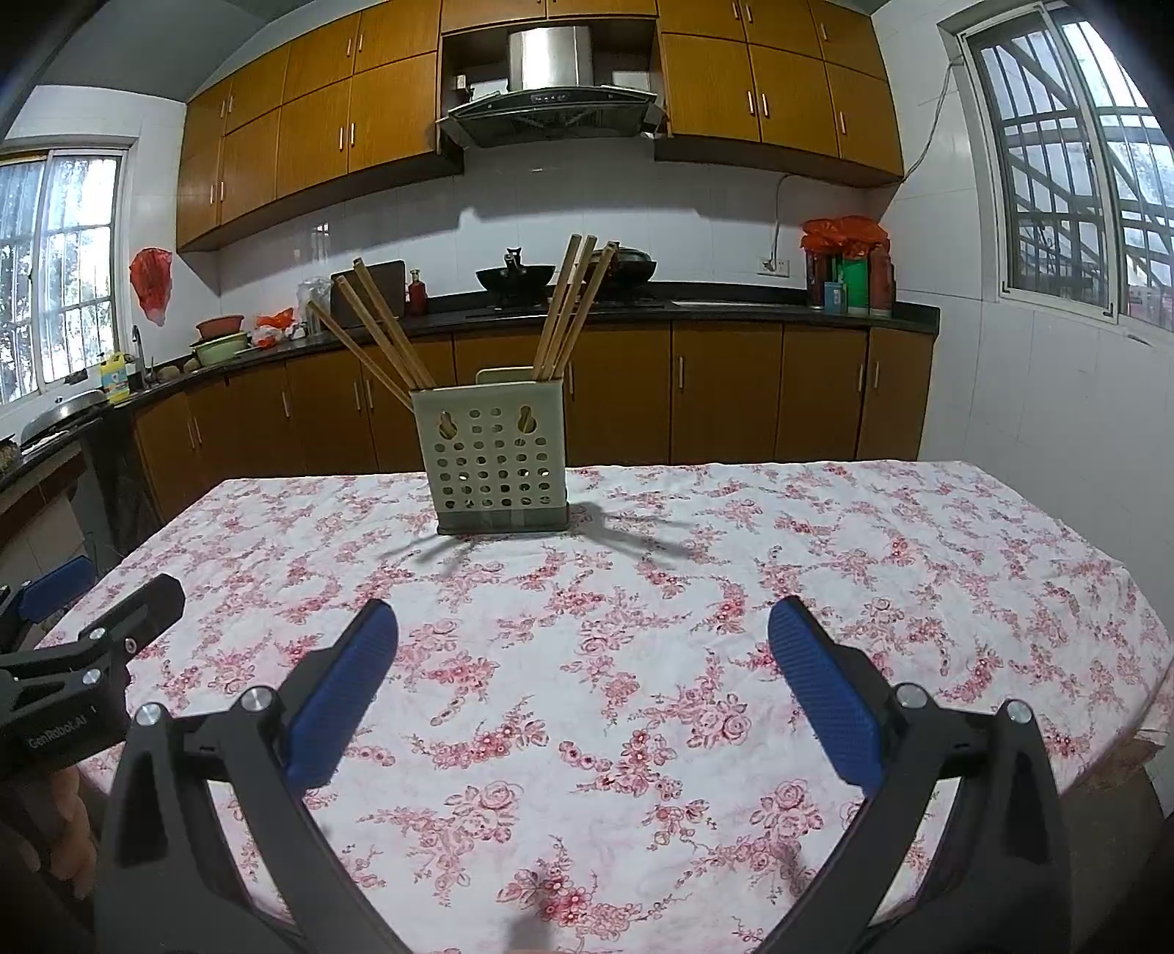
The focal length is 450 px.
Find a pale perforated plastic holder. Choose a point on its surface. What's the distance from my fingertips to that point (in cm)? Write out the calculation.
Where the fingertips would meet: pixel (587, 603), depth ≈ 12.9 cm
Pale perforated plastic holder: pixel (491, 439), depth ≈ 38.6 cm
Ahead = object depth − fingertip depth = 38.6 − 12.9 = 25.7 cm
Right of the fingertips ≈ -8.1 cm
Down from the fingertips ≈ -7.1 cm
Straight-line distance = √(ahead² + right² + down²) = √(25.7² + (-8.1)² + (-7.1)²) = 27.9 cm
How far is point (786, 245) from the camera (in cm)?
180.9
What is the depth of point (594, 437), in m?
1.627
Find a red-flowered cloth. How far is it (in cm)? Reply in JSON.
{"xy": [585, 750], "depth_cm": 20.9}
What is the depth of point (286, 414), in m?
1.588
